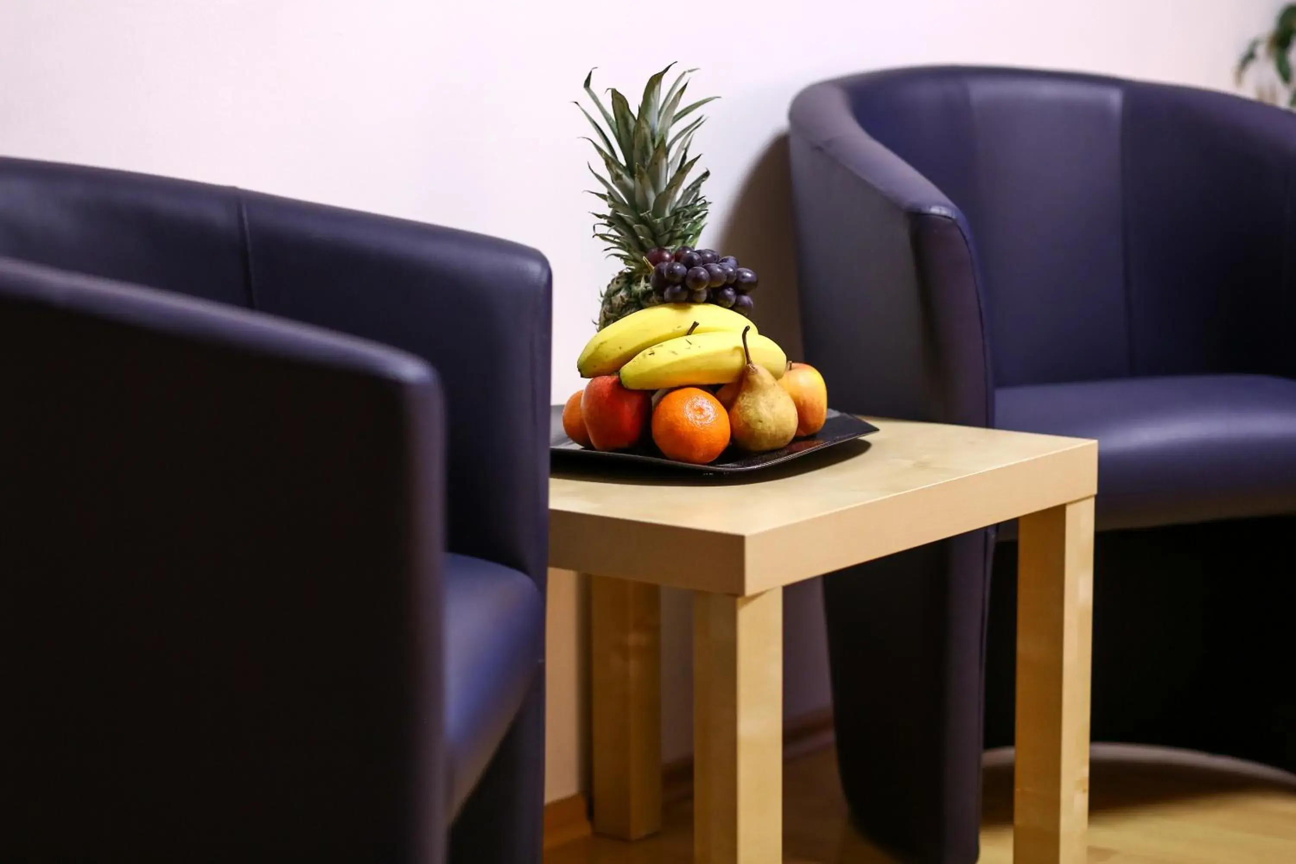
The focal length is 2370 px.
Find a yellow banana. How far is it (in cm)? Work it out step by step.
Pixel: (652, 333)
Edge pixels: (576, 362), (736, 312)
Size in pixels = sqrt((736 - 576)^2 + (362 - 312)^2) = 168 px
Actual size ≈ 14.0 cm
Depth = focal length * actual size / size in pixels = 2370 * 14.0 / 168 = 197.5 cm
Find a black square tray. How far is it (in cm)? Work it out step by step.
Pixel: (726, 460)
Edge pixels: (550, 452), (876, 429)
Size in pixels = sqrt((876 - 550)^2 + (452 - 429)^2) = 327 px
Actual size ≈ 27.2 cm
Depth = focal length * actual size / size in pixels = 2370 * 27.2 / 327 = 197.1 cm
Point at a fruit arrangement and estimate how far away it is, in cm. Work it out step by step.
Pixel: (675, 305)
Edge pixels: (617, 91), (710, 460)
Size in pixels = sqrt((710 - 617)^2 + (460 - 91)^2) = 381 px
Actual size ≈ 31.7 cm
Depth = focal length * actual size / size in pixels = 2370 * 31.7 / 381 = 197.2 cm
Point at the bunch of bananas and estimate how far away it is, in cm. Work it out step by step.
Pixel: (678, 347)
Edge pixels: (582, 353), (776, 345)
Size in pixels = sqrt((776 - 582)^2 + (353 - 345)^2) = 194 px
Actual size ≈ 16.1 cm
Depth = focal length * actual size / size in pixels = 2370 * 16.1 / 194 = 196.7 cm
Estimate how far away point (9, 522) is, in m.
1.538
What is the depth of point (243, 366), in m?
1.490
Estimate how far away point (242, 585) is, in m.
1.510
